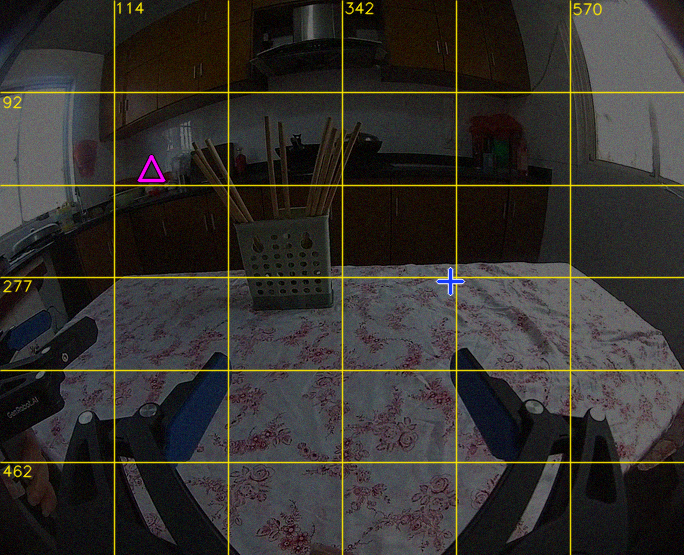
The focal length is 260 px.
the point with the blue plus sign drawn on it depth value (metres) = 0.46
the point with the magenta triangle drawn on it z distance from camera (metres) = 1.88
